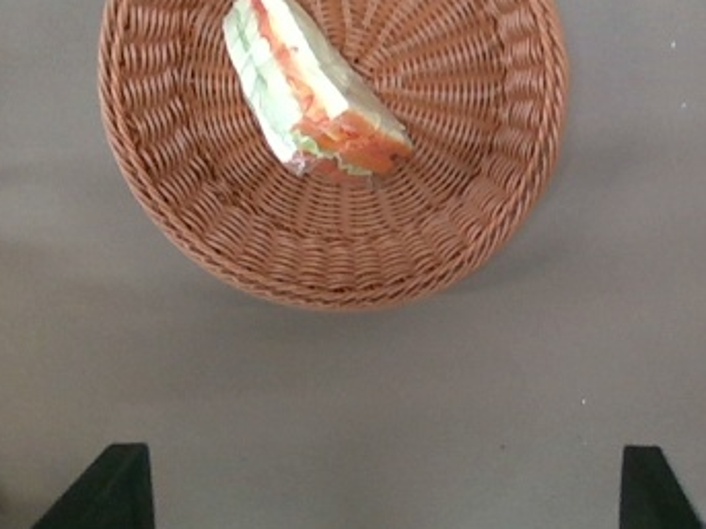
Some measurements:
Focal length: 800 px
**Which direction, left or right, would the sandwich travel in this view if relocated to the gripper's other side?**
Right.

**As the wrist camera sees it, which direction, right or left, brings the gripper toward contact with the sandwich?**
Left.

